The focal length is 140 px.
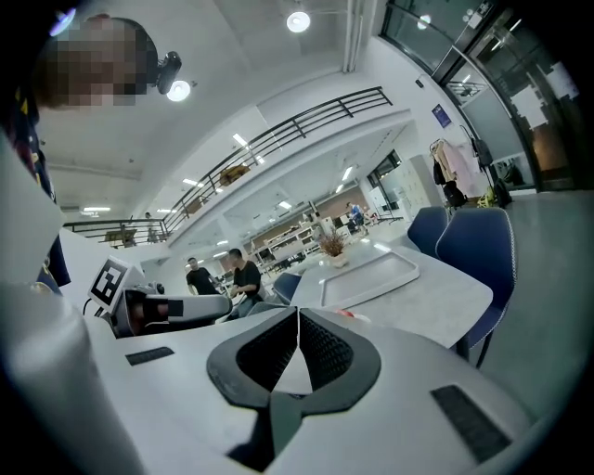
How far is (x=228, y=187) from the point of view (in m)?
2.924

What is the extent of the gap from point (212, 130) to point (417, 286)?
16.762 ft

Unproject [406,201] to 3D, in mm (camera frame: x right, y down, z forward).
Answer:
(3529, -1249, 3783)

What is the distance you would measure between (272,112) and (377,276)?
4.442 metres

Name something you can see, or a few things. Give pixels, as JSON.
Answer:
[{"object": "apple", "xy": [349, 314]}]

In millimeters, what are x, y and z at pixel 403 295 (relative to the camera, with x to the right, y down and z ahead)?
(321, 168, 352)

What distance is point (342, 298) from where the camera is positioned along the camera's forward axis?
51.7cm

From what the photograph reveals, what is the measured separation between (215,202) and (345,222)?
16.100 ft

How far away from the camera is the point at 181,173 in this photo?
4529 mm

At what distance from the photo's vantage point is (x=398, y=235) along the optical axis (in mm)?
3387

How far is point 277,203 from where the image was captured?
4977 millimetres

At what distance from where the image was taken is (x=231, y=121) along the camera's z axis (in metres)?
3.070

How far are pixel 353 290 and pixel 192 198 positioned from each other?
16.080 feet

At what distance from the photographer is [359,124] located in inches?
93.41

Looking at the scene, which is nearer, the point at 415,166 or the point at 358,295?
the point at 358,295

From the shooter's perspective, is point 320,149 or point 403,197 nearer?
point 320,149

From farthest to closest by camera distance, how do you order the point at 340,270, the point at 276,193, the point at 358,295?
the point at 276,193 → the point at 340,270 → the point at 358,295

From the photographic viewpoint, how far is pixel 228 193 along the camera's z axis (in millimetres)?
2938
